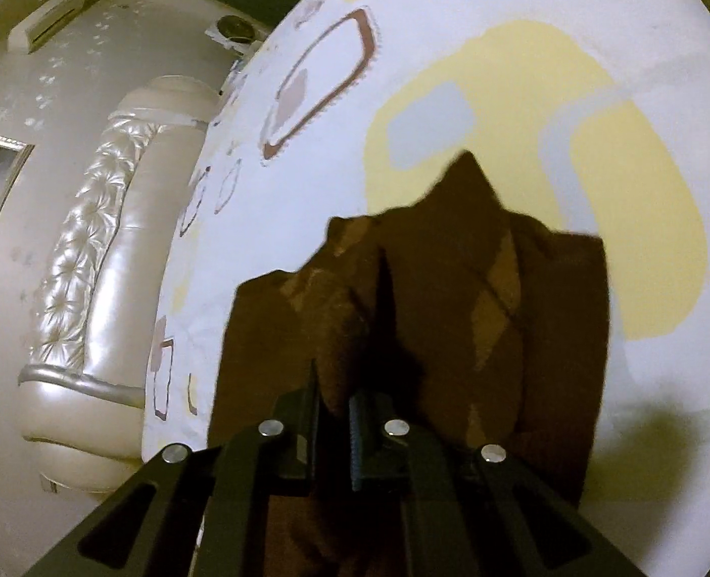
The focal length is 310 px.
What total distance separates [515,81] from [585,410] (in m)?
0.162

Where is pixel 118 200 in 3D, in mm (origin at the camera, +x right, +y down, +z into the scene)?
(-975, -371, 983)

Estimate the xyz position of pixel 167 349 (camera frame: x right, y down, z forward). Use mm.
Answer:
(-483, 159, 689)

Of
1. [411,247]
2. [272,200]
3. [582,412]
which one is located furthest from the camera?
[272,200]

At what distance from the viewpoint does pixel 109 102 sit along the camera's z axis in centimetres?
117.7

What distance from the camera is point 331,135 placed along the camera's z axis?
0.890 feet

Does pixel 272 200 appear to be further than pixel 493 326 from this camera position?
Yes

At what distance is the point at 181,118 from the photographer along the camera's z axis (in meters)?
1.173

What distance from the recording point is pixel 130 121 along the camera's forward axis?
1070 millimetres

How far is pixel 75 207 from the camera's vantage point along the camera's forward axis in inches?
35.22

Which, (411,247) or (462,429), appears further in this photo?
(411,247)

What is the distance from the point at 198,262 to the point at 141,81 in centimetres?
179.4

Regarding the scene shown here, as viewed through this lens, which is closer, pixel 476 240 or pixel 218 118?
pixel 476 240

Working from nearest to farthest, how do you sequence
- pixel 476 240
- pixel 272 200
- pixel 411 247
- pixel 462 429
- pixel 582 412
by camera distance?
pixel 582 412 < pixel 462 429 < pixel 476 240 < pixel 411 247 < pixel 272 200

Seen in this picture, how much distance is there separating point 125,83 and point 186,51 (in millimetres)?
553

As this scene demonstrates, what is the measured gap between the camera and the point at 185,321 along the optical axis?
22.21 inches

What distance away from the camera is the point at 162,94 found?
45.06 inches

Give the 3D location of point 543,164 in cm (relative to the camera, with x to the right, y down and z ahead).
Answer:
(8.5, -5.5, 11.3)

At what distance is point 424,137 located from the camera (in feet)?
0.575

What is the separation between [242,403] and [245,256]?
0.690 feet

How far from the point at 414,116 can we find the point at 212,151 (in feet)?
3.170

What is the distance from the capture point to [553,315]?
0.091m

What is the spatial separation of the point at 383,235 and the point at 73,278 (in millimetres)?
1269
